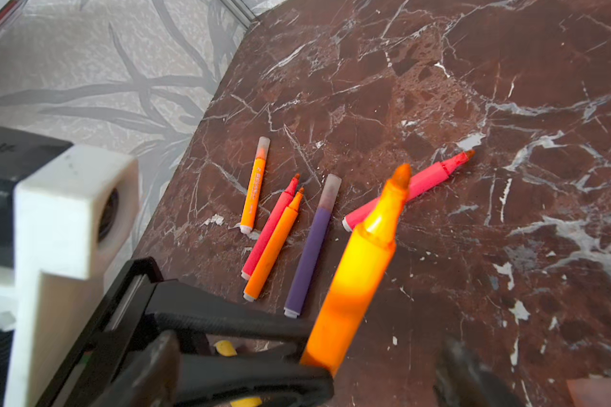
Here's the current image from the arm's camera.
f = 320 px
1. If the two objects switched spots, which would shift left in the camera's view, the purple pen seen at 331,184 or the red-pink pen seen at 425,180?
The red-pink pen
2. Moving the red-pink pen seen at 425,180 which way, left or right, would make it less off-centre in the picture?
Left
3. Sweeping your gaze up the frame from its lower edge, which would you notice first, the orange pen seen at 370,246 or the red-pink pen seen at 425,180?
The orange pen
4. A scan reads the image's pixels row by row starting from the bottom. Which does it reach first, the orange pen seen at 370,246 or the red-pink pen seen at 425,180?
The orange pen
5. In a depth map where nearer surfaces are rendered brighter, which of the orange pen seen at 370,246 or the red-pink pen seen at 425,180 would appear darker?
The red-pink pen
